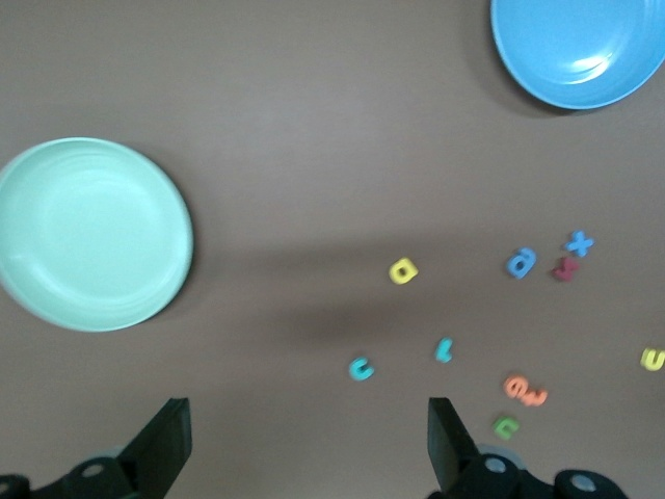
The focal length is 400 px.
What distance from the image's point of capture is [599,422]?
1.682 ft

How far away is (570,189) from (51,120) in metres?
0.56

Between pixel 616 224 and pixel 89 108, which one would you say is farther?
pixel 616 224

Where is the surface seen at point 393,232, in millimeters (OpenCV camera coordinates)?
(64, -24, 451)

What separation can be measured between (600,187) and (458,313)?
21.6cm

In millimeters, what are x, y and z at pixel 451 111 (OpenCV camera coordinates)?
(124, -153, 432)

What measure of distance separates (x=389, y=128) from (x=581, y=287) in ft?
0.98

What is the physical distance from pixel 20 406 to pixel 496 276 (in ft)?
1.86

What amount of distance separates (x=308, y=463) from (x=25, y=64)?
0.53 m

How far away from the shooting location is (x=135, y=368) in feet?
1.50

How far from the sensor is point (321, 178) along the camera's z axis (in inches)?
17.12

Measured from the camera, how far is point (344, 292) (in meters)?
0.46

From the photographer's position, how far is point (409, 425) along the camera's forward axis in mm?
495

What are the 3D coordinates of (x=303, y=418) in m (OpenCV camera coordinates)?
(-0.038, 0.198, 0.484)

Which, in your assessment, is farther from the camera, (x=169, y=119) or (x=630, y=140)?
(x=630, y=140)

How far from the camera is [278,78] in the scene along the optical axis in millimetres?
414

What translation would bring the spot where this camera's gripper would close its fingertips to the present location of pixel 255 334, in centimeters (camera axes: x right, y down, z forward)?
(-8.2, 2.9, 29.6)

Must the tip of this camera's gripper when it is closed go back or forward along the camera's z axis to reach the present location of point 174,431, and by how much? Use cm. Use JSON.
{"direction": "back", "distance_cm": 3.0}

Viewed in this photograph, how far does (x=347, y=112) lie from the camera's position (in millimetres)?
425

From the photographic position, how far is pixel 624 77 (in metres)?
0.42

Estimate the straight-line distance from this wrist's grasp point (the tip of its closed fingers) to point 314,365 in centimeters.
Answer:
31.6

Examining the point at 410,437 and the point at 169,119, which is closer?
the point at 169,119

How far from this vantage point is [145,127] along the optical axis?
41.4cm

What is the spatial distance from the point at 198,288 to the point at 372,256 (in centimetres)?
19.7

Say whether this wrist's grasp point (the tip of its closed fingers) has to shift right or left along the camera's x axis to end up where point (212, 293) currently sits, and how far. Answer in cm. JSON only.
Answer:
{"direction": "left", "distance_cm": 12.7}
